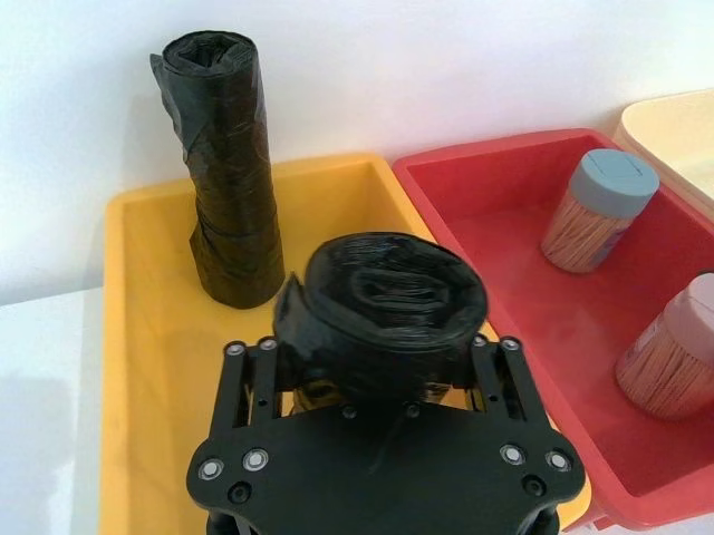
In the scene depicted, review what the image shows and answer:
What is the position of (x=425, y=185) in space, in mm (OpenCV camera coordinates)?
(53, -64, 337)

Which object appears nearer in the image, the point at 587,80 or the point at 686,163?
the point at 587,80

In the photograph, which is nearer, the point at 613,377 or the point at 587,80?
the point at 613,377

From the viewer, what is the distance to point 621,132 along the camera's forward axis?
359 mm

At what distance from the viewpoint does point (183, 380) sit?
0.269 m

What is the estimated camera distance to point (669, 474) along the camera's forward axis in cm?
25.3

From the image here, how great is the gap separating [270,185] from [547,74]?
0.713 feet

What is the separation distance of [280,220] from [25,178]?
156 mm

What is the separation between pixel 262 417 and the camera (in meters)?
0.126

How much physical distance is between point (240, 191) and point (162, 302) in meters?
0.108

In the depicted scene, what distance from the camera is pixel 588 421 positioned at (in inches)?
10.65

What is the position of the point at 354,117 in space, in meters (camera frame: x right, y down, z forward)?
(-0.001, -0.102, 0.293)

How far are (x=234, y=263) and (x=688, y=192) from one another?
0.317 metres

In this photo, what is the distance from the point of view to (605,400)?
281 millimetres

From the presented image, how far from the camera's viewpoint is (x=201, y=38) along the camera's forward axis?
0.217 meters

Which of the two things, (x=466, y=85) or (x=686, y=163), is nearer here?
(x=466, y=85)

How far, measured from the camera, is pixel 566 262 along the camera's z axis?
1.135ft

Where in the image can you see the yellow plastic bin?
(144, 368)
